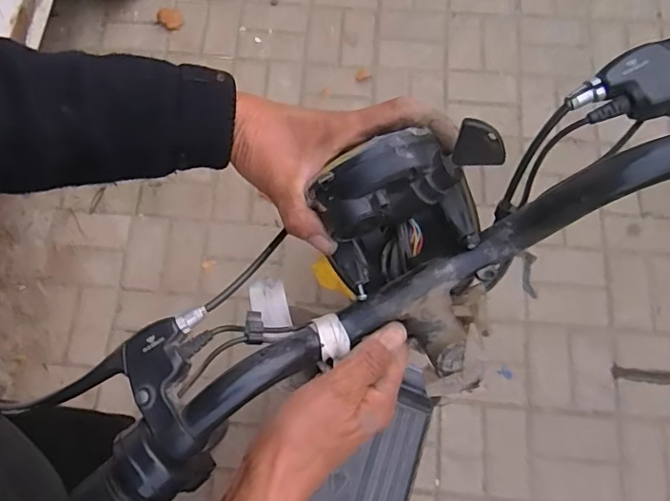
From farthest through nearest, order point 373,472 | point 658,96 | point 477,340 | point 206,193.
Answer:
point 206,193
point 373,472
point 477,340
point 658,96

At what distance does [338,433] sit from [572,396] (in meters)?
1.148

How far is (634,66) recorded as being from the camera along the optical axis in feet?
0.976

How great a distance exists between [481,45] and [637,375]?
0.977 m

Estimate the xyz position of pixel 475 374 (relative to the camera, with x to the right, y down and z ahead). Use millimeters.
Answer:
(87, 77, 338)

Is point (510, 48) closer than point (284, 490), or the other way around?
point (284, 490)

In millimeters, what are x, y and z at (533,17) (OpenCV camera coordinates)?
(570, -675, 1587)

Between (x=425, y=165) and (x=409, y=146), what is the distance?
0.050ft

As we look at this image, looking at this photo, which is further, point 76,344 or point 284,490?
point 76,344

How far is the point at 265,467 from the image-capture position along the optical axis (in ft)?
0.977

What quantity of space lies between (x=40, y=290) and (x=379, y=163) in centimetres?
130.9

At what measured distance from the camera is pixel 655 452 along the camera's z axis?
49.22 inches

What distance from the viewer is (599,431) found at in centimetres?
126.2

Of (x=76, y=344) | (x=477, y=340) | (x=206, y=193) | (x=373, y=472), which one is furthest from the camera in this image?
(x=206, y=193)

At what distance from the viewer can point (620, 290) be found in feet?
4.514

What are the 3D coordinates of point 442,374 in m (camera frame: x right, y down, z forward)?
(0.067, 0.079, 0.343)

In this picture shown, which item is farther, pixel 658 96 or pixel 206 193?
pixel 206 193

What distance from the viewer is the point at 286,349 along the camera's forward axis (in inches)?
12.52

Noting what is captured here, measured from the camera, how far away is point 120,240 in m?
1.360

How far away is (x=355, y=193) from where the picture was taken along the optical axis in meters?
0.310

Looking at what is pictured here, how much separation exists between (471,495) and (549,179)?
837 mm

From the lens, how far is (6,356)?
50.04 inches

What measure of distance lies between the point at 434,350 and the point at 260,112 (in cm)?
19.5
